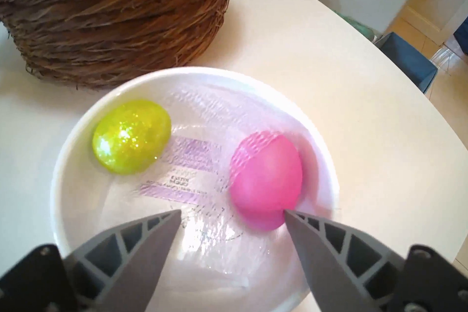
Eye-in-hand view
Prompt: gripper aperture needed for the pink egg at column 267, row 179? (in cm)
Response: 4.1

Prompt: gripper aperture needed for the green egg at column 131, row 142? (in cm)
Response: 4.3

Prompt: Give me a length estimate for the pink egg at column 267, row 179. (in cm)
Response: 5.8

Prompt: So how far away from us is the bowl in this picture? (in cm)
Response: 9.9

